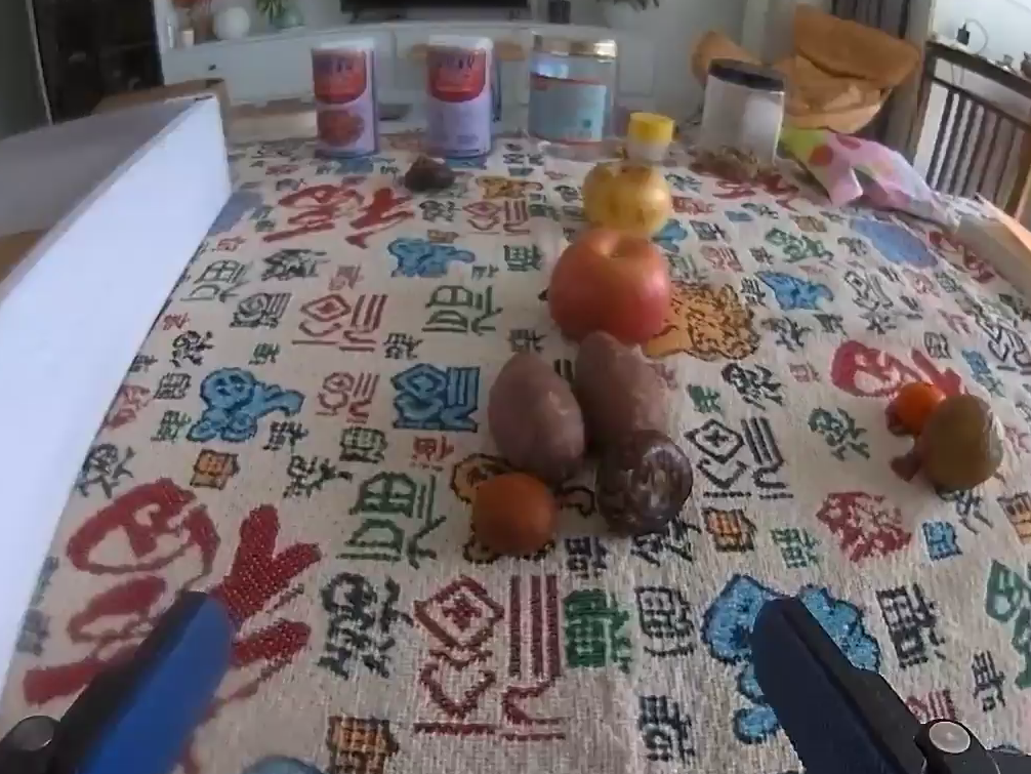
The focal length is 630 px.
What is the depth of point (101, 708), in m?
0.069
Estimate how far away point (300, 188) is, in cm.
52.6
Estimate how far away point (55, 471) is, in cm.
24.3
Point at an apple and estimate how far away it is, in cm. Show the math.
Position in the image: (611, 283)
Endpoints: (550, 281), (669, 289)
Apparent size = √((669 − 550)² + (289 − 281)²) = 119 px
Actual size ≈ 6.3 cm
Distance from the camera = focal length × actual size ÷ apparent size = 630 × 6.3 ÷ 119 = 33.4 cm
